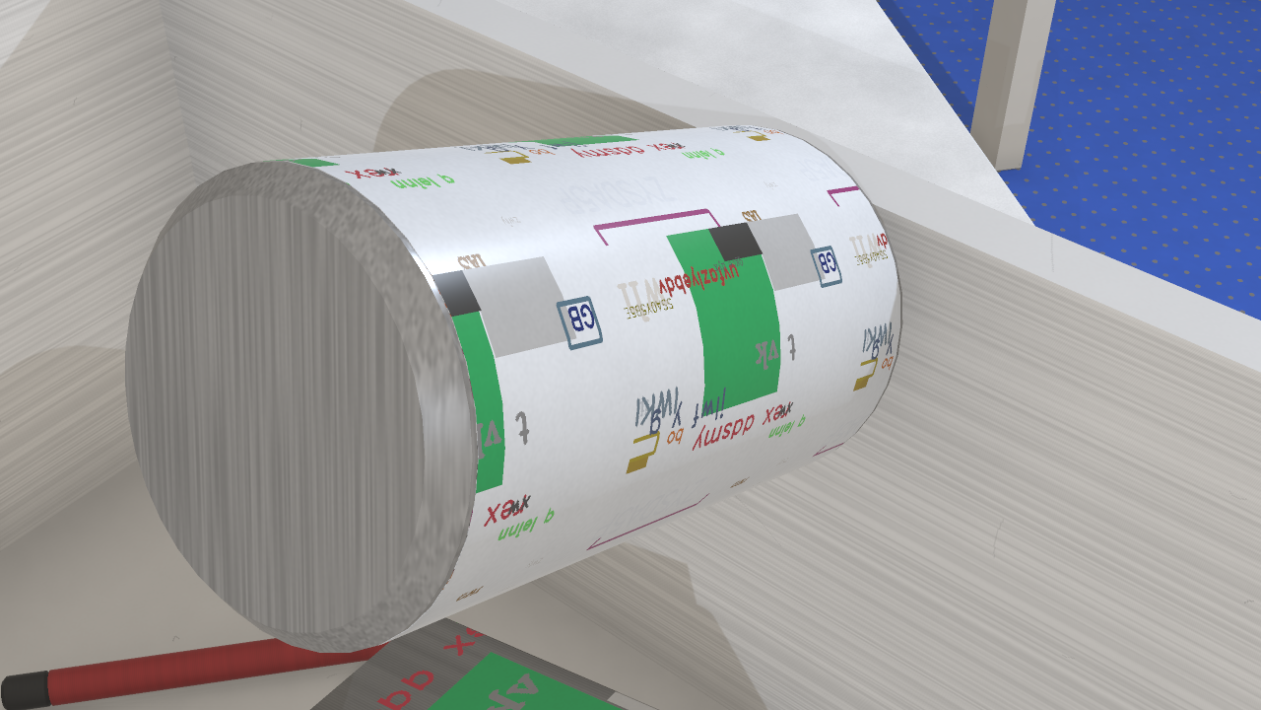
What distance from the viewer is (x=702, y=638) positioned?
0.394m

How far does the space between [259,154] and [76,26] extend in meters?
0.054

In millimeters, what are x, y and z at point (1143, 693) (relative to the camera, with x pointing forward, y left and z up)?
(305, -99, -66)

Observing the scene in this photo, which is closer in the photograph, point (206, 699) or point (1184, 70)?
point (206, 699)

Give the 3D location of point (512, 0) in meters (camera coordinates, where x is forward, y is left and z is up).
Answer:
(0.695, 0.052, 0.156)

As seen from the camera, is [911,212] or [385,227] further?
[911,212]

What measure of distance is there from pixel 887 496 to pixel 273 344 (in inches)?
6.26

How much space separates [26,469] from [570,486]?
0.911ft

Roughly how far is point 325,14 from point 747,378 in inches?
6.74

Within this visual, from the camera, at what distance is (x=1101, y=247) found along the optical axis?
1.990m

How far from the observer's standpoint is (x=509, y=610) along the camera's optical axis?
16.82 inches

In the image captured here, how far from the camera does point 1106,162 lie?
2137mm

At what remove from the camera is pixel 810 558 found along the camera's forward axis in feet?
1.147

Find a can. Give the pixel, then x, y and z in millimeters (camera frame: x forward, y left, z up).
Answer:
(493, 361), at (193, 17, -1)

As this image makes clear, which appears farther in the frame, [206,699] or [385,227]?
[206,699]

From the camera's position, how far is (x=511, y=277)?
0.201m

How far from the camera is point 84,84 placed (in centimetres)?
39.7

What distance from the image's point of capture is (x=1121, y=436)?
10.85 inches
